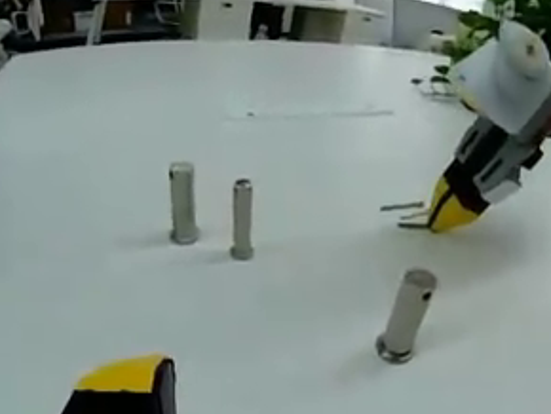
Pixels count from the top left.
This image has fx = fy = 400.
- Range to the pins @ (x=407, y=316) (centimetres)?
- I'd say 21.9 centimetres.
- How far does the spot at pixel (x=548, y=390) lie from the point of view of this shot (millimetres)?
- 205 millimetres or so.
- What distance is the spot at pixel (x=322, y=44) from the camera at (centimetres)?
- Maybe 116.1 centimetres.
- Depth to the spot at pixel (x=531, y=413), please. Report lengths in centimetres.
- I'd estimate 19.2 centimetres.
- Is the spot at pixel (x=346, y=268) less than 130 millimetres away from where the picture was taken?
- No.
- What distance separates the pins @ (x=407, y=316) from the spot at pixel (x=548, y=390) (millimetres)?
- Looks like 121 millimetres.
